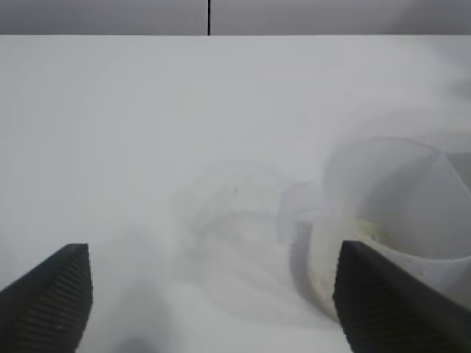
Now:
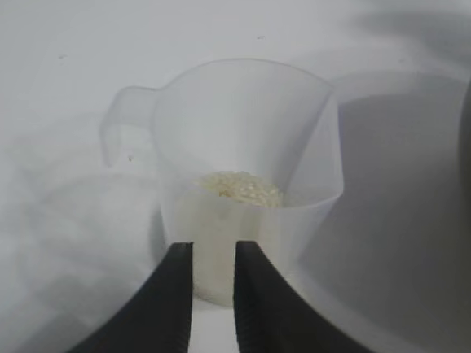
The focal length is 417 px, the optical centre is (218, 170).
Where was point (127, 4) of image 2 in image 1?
[228, 59]
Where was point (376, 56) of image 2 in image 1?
[447, 113]
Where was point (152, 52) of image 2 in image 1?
[247, 101]
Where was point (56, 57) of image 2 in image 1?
[172, 103]
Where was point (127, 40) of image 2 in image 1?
[227, 90]
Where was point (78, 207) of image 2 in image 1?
[186, 223]
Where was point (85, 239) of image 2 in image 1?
[190, 247]
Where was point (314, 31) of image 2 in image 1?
[390, 87]
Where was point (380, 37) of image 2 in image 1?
[453, 94]
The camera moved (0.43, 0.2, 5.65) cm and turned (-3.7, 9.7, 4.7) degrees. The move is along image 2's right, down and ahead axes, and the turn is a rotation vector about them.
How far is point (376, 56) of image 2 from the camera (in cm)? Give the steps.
In image 1: (447, 113)
Lens distortion: small
With the camera's turn undone = (447, 113) rotated by (3.7, -9.7, -4.7) degrees = (358, 76)
Disparity in y = 76 - 56 = 20 px
Pixels from centre = 76 - 170 = -94 px
Depth = (focal length * move down - pixels from centre * move ahead) / disparity = (417 * 0.2 - (-94) * 5.65) / 20 = (83.4 - (-531.1)) / 20 = 614.5 / 20 = 30.7 cm
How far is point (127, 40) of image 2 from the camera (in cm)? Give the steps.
In image 1: (227, 90)
Lens distortion: small
With the camera's turn undone = (227, 90) rotated by (3.7, -9.7, -4.7) degrees = (148, 63)
Disparity in y = 63 - 40 = 23 px
Pixels from centre = 63 - 170 = -107 px
Depth = (focal length * move down - pixels from centre * move ahead) / disparity = (417 * 0.2 - (-107) * 5.65) / 23 = (83.4 - (-604.55)) / 23 = 687.95 / 23 = 29.9 cm
